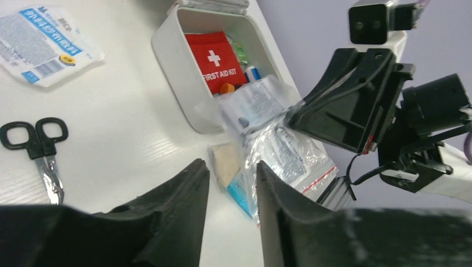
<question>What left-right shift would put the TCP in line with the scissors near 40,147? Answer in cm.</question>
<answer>23.2 cm left.</answer>
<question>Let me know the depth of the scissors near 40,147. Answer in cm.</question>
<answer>28.3 cm.</answer>
